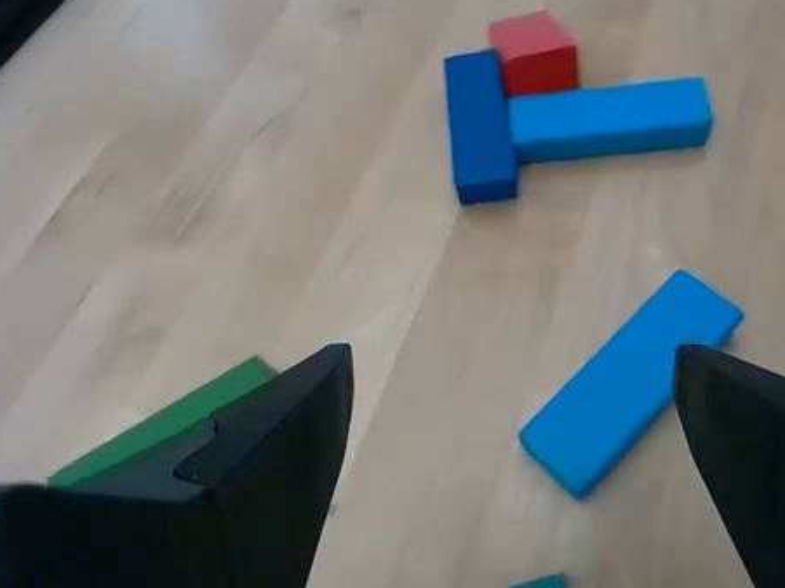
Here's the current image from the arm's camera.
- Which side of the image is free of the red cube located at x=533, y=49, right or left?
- Left.
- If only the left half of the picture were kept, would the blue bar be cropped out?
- Yes.
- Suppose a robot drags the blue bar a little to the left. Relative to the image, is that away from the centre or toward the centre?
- Toward the centre.
